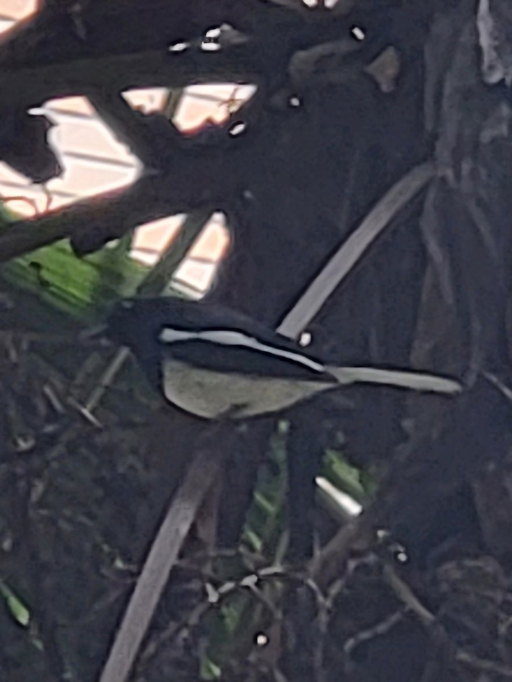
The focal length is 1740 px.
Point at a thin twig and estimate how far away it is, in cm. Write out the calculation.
Pixel: (354, 249)
Edges: (283, 333), (429, 161)
Size in pixels = sqrt((429 - 283)^2 + (333 - 161)^2) = 226 px
Actual size: about 11.5 cm
Distance = focal length * actual size / size in pixels = 1740 * 11.5 / 226 = 88.5 cm
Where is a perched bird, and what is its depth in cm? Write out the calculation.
Pixel: (235, 360)
Edges: (104, 330), (459, 390)
Size in pixels = sqrt((459 - 104)^2 + (390 - 330)^2) = 360 px
Actual size: about 18.0 cm
Distance = focal length * actual size / size in pixels = 1740 * 18.0 / 360 = 87.0 cm
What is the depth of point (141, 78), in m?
0.894
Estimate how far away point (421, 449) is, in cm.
89.2
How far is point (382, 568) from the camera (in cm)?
88.6
